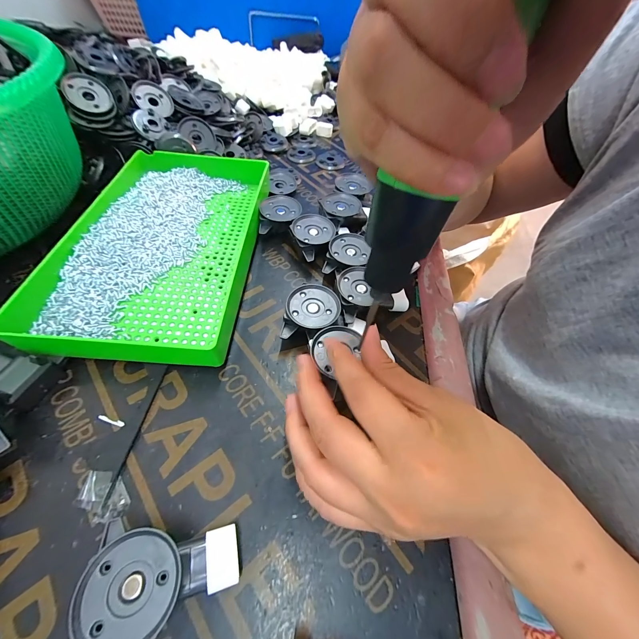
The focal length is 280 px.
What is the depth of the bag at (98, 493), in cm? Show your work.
Edges: (92, 470), (93, 525)
Real size ≈ 3.3 cm
Size in the image = sqrt((93 - 92)^2 + (525 - 470)^2) = 55 px
Distance = focal length * real size / size in the image = 280 * 3.3 / 55 = 16.8 cm
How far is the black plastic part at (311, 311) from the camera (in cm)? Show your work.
Edges: (285, 310), (341, 310)
Real size ≈ 4.7 cm
Size in the image = 341 - 285 = 56 px
Distance = focal length * real size / size in the image = 280 * 4.7 / 56 = 23.5 cm
